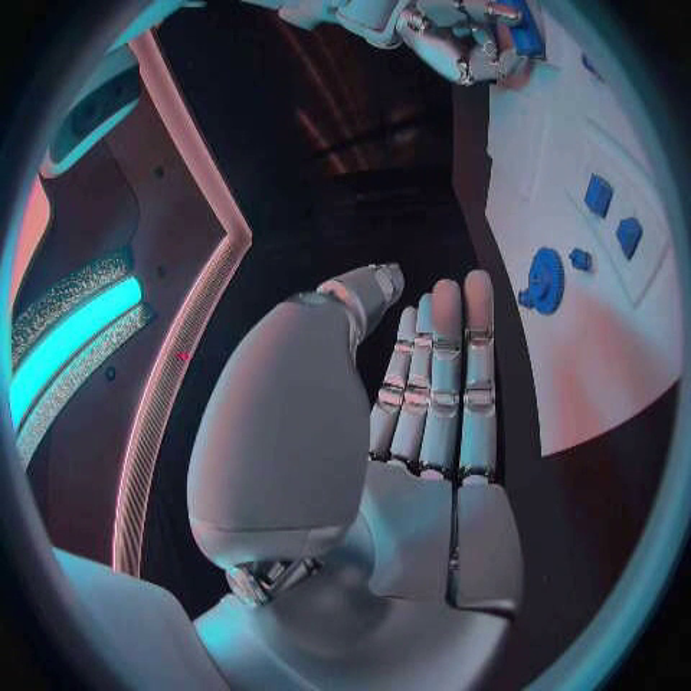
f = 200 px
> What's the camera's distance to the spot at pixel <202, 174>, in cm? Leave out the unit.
109.6
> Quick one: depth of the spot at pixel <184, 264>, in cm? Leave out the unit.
113.8
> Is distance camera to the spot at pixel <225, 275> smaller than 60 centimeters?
no
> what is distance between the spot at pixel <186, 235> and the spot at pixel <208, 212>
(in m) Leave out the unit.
0.242
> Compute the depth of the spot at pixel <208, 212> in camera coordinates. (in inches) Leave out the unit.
48.0
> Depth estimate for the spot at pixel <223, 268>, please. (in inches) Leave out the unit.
53.0
